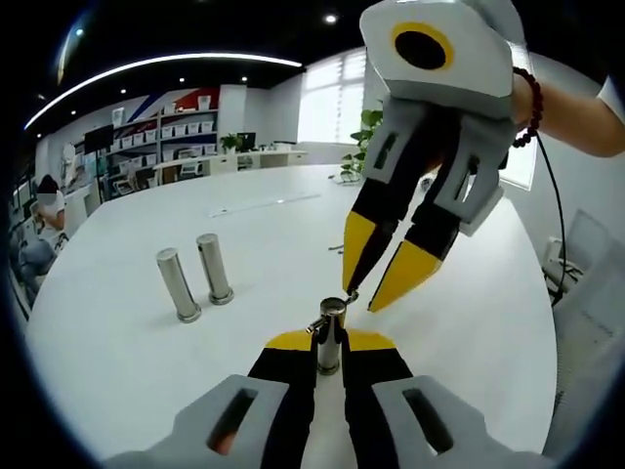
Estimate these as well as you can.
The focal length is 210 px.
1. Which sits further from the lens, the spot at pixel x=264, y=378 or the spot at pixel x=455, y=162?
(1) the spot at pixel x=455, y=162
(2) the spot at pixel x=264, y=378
1
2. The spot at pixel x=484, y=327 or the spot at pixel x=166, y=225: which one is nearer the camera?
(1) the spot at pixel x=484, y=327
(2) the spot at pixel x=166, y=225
1
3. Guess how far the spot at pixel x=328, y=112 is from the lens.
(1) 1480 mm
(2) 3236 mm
2
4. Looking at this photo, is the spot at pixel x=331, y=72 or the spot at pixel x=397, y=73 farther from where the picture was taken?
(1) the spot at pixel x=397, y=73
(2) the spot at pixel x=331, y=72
2
